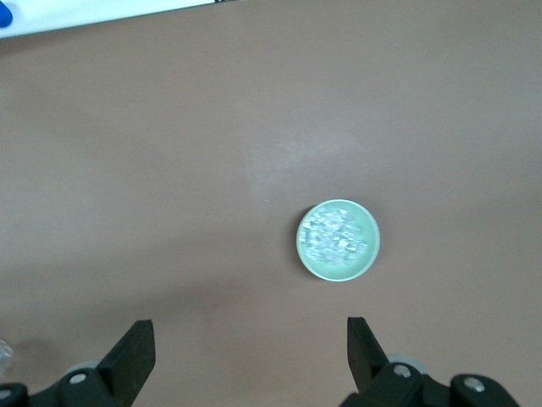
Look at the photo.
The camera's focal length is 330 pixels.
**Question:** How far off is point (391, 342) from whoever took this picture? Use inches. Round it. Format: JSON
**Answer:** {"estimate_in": 24}

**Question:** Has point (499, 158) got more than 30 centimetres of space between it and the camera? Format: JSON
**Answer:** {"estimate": true}

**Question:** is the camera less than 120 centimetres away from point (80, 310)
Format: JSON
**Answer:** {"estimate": true}

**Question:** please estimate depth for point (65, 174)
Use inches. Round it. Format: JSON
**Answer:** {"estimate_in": 22}

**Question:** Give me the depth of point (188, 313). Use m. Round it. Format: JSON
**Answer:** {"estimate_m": 0.58}

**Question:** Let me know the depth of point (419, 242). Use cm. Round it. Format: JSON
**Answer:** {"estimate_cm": 60}

